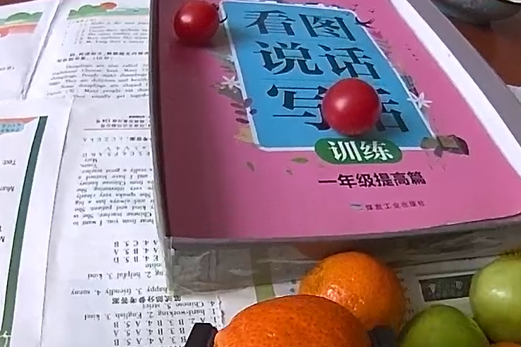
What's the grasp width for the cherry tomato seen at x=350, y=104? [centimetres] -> 3.1
